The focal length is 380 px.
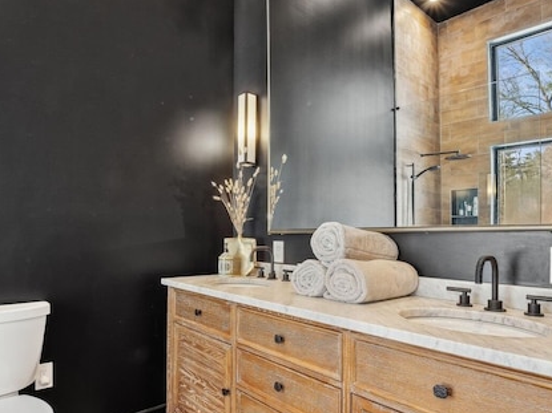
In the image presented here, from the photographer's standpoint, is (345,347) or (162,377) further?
(162,377)

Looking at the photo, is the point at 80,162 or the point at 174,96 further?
the point at 174,96

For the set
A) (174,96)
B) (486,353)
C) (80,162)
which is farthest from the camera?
(174,96)

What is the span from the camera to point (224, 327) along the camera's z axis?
150 cm

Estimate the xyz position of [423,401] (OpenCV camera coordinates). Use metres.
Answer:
(0.35, 0.47, 0.90)

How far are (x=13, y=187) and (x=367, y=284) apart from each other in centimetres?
155

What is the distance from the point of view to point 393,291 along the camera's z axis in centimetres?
135

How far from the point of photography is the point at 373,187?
1.73m

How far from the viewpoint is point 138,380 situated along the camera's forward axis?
194 centimetres

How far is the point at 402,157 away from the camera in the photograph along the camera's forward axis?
162 cm

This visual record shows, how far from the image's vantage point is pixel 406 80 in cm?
164

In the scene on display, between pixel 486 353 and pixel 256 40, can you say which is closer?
pixel 486 353

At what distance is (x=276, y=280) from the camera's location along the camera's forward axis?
194cm

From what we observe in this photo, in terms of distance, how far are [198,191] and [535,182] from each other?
5.35ft

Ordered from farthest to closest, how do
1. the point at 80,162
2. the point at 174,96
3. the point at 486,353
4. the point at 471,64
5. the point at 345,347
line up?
the point at 174,96 → the point at 80,162 → the point at 471,64 → the point at 345,347 → the point at 486,353

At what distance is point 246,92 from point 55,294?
5.14 ft

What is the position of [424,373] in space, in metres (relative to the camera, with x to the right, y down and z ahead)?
(0.35, 0.40, 0.91)

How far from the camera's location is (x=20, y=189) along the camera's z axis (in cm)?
164

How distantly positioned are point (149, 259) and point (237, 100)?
1.16 m

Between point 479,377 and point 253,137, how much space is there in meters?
1.78

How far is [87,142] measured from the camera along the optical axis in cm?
186

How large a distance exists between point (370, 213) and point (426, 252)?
0.98ft

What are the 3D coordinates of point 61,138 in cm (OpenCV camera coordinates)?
(-103, -32, 178)
